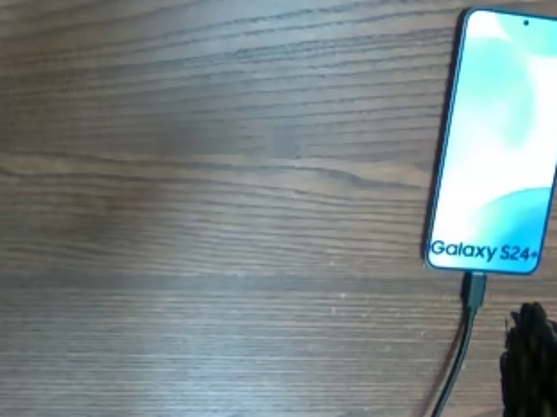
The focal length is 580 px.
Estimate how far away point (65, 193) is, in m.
0.328
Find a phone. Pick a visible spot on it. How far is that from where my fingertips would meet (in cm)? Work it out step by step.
Where the fingertips would meet: pixel (233, 343), depth ≈ 9.5 cm
Phone: pixel (506, 138), depth ≈ 34.4 cm
Ahead = object depth - fingertip depth = 34.4 - 9.5 = 24.9 cm
Right of the fingertips ≈ 16.0 cm
Down from the fingertips ≈ -3.4 cm
Straight-line distance = √(ahead² + right² + down²) = √(24.9² + 16.0² + (-3.4)²) = 29.8 cm
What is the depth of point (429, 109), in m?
0.345
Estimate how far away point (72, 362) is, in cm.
34.4
